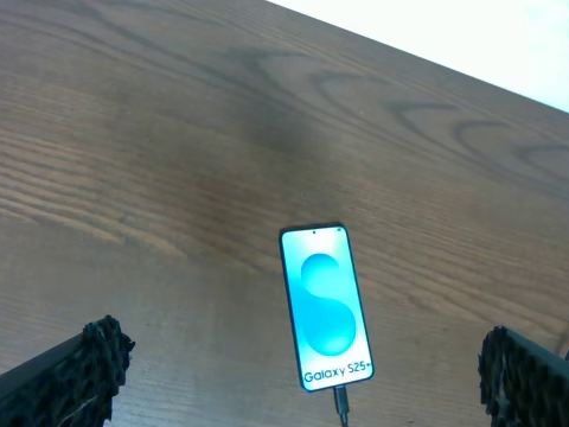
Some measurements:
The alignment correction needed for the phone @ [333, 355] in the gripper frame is 0.03 m to the right and 0.22 m down.
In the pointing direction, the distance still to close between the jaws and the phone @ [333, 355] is 0.21 m.
